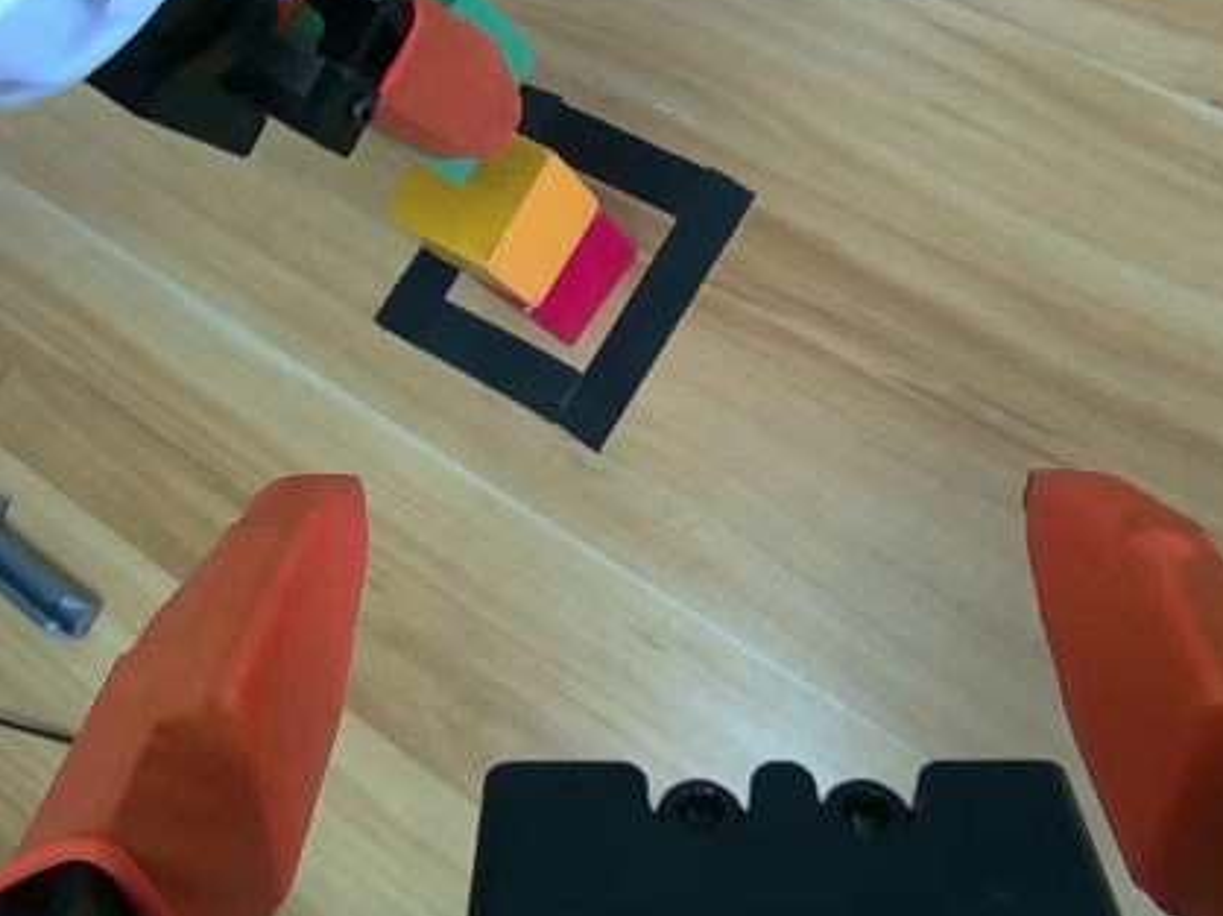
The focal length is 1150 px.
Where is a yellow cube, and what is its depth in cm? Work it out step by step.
Position in the image: (513, 226)
Edge pixels: (459, 265), (531, 145)
Span in the image = sqrt((531 - 459)**2 + (265 - 145)**2) = 140 px
True span ~ 3.9 cm
Distance = focal length * true span / span in the image = 1150 * 3.9 / 140 = 32.0 cm
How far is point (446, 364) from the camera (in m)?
0.41
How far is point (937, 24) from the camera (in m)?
0.38
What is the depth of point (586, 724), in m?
0.37
